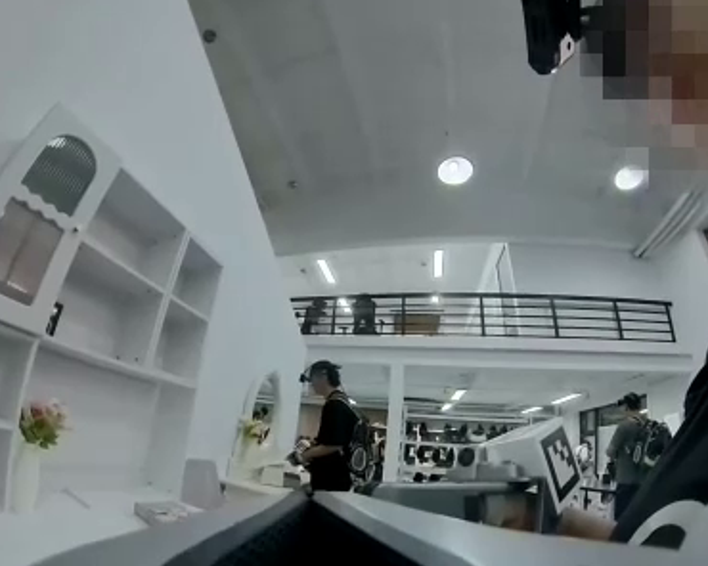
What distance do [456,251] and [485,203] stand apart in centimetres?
115.2

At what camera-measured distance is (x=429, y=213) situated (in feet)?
19.813

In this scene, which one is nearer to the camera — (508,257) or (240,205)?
(240,205)

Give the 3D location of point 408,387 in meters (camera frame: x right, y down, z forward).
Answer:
(1.131, 2.033, 5.491)

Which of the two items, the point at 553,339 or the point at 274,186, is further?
the point at 274,186

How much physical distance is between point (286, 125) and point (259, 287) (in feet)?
13.572

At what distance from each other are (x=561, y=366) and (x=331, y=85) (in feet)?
19.587

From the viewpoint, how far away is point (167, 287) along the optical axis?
1.008 metres

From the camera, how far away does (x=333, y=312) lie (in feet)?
18.956

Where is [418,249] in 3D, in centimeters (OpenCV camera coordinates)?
(134.5, -71.9, 623.1)

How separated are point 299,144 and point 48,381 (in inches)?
223.79

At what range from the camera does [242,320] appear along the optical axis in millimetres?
1975

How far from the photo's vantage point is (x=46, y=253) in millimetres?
542

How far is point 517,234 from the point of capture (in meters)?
5.752

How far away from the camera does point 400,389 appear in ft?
14.659

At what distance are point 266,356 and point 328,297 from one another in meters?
3.756

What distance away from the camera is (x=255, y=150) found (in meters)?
5.517

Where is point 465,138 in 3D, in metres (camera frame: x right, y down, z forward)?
(2.025, -2.639, 5.119)

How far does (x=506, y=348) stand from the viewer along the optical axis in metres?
4.643

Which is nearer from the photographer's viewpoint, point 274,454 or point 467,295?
point 274,454

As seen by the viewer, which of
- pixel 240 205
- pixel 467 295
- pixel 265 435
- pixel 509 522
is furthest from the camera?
pixel 467 295

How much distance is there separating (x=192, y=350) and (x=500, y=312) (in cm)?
531.8

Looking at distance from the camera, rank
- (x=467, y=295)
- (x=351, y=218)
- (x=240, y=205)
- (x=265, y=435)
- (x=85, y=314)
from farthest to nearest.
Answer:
(x=351, y=218) > (x=467, y=295) > (x=240, y=205) > (x=265, y=435) > (x=85, y=314)
